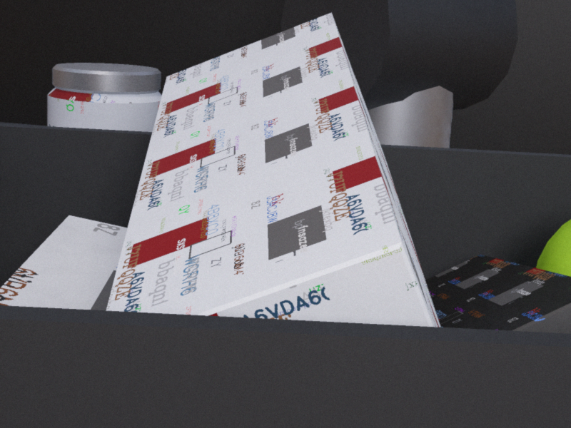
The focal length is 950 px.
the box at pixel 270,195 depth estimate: 24.4 centimetres
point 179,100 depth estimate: 34.6 centimetres
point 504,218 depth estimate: 43.9 centimetres
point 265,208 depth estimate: 23.8 centimetres
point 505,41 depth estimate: 60.6 centimetres
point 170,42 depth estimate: 121.3 centimetres
